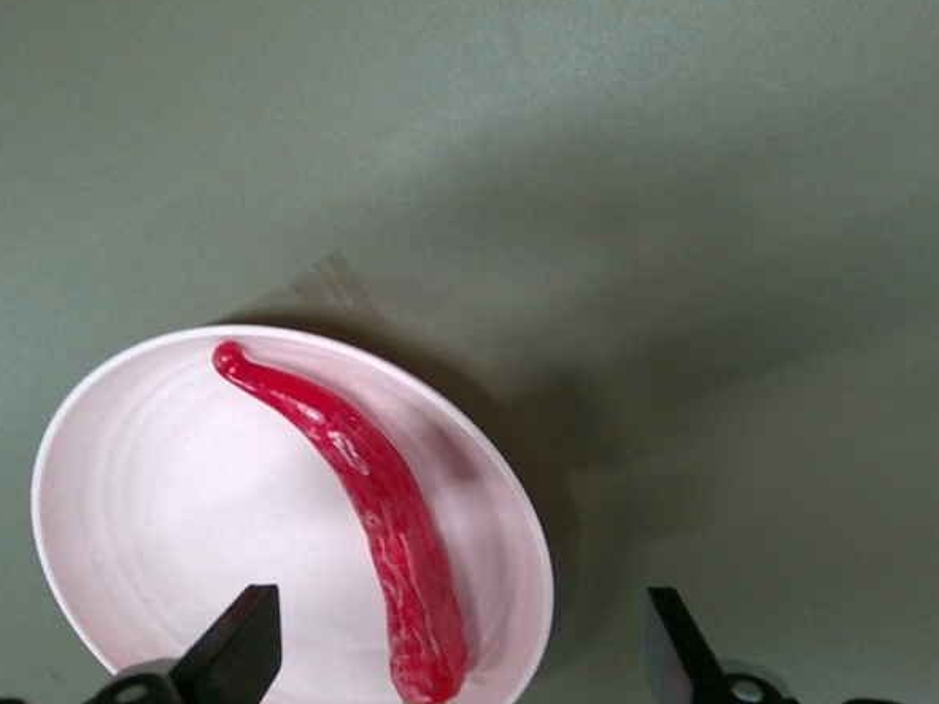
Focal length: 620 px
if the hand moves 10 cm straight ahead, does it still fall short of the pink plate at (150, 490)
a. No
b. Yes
a. No
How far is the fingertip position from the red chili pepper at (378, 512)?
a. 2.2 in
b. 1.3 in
a. 2.2 in
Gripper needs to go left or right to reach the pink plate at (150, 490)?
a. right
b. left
b. left
